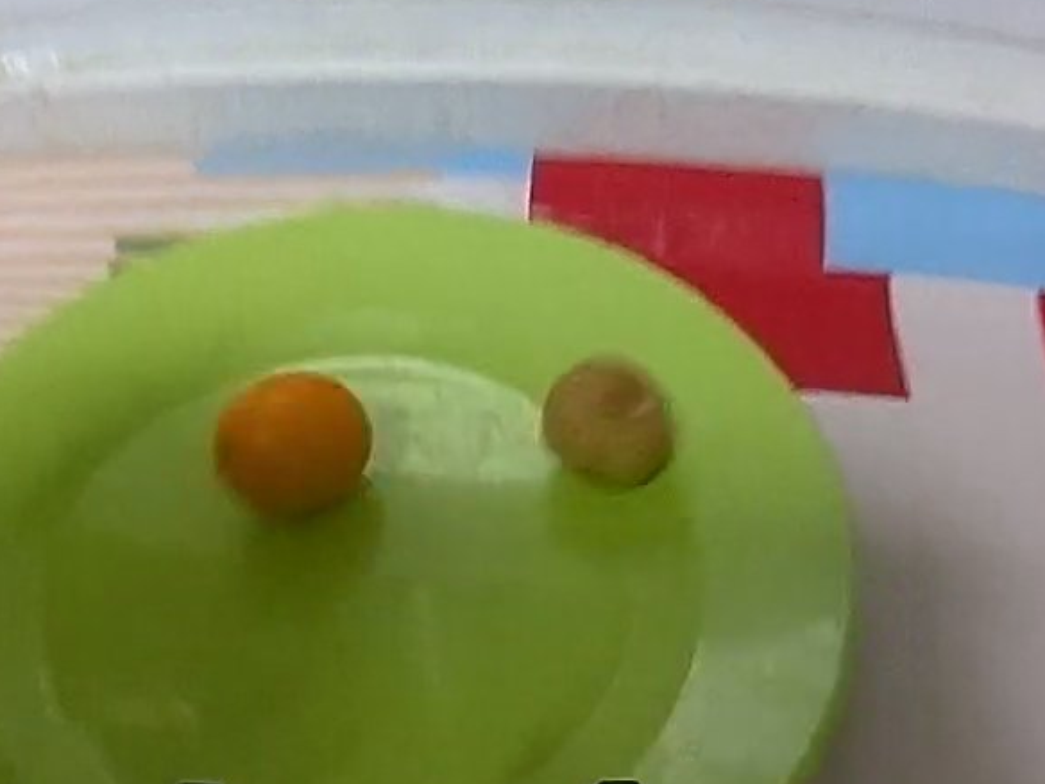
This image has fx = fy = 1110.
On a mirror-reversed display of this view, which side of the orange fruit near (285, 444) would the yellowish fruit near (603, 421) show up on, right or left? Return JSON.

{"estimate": "left"}

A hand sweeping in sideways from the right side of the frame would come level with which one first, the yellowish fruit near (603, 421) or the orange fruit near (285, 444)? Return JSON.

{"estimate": "the yellowish fruit"}

